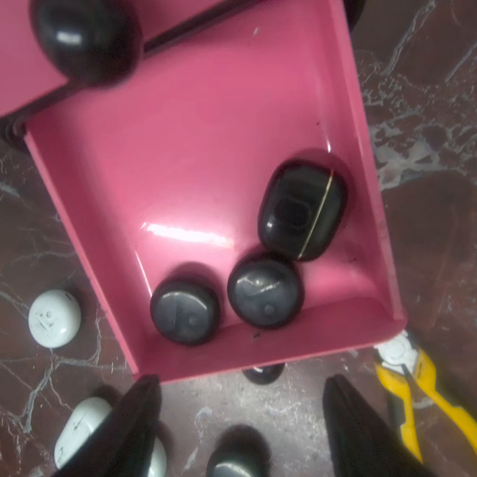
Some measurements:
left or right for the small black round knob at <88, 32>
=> left
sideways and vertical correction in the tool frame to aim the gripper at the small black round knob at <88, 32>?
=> left 0.042 meters, up 0.101 meters
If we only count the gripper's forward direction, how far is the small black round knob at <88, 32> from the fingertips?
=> 0.026 meters
